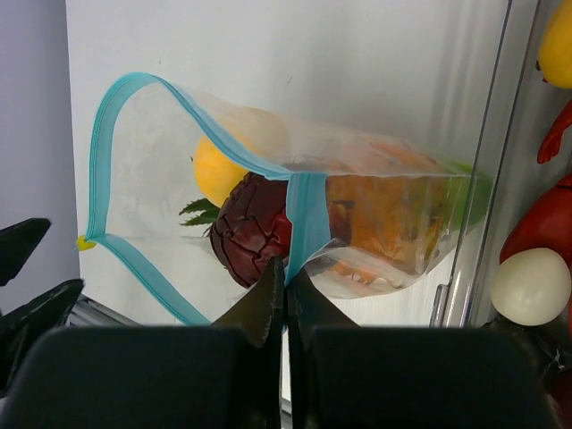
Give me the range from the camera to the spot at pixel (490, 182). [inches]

8.8 in

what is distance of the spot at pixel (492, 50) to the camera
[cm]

28.4 cm

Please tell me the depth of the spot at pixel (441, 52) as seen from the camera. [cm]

30.4 cm

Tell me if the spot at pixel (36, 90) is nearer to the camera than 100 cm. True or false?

true

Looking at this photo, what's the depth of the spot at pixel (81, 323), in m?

0.708 m

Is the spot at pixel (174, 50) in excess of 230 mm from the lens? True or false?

true

